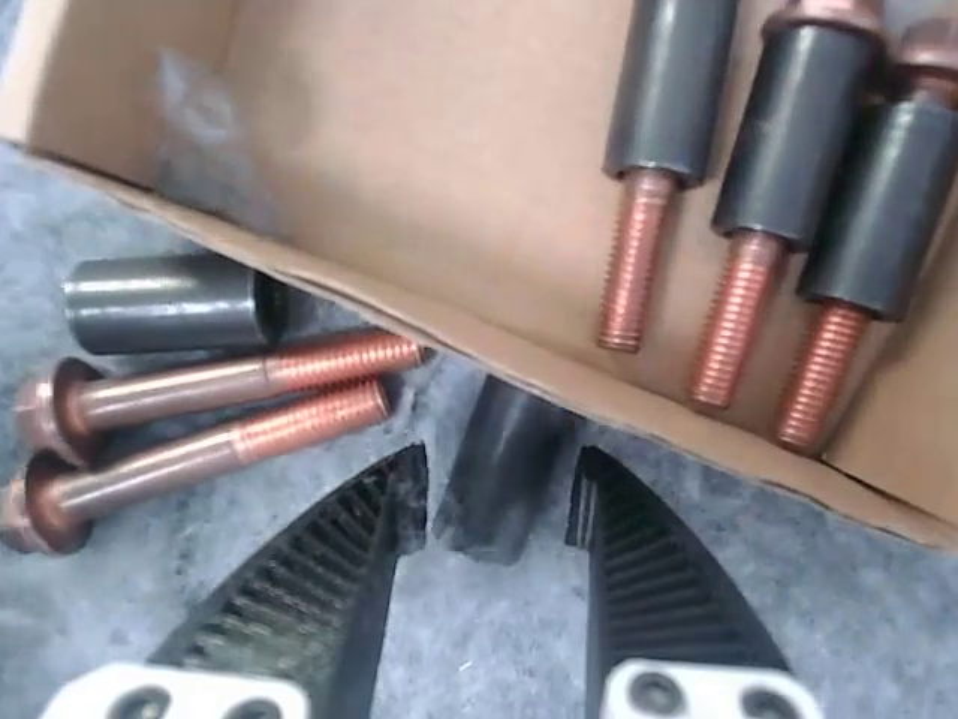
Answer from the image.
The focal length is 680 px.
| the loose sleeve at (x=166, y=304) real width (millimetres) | 19 |
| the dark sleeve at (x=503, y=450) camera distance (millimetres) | 134 |
